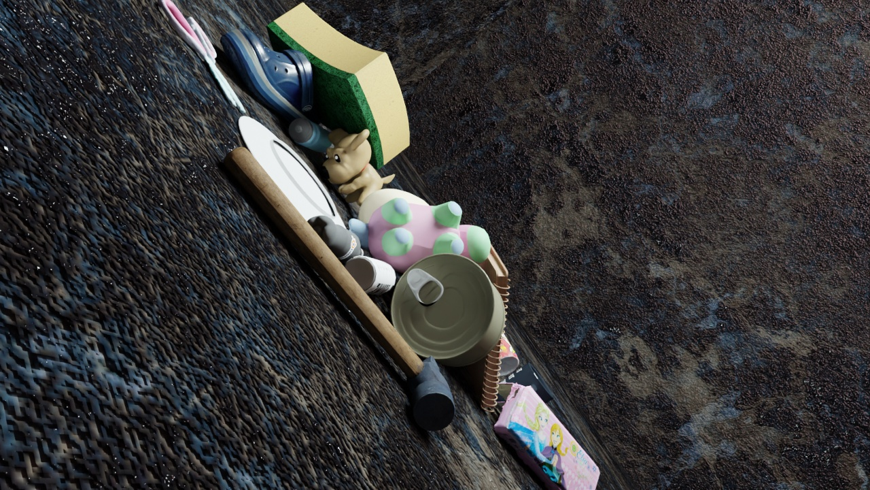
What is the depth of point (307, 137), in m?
0.970
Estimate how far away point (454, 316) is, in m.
0.725
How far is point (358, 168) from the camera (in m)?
0.923
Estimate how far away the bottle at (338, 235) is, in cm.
69.5
